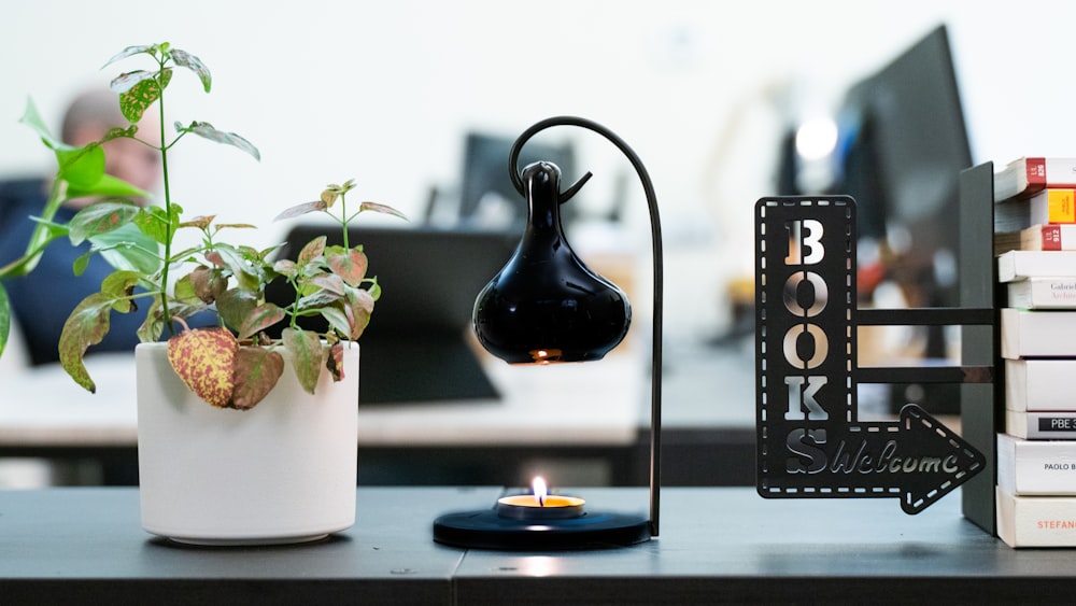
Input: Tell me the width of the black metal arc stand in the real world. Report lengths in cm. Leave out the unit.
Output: 10.5
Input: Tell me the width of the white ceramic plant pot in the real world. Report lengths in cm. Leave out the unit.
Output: 9.6
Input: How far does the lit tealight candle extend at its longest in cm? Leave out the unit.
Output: 4.0
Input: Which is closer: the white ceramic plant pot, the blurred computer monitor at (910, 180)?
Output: white ceramic plant pot
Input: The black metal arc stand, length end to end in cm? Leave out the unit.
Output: 18.1
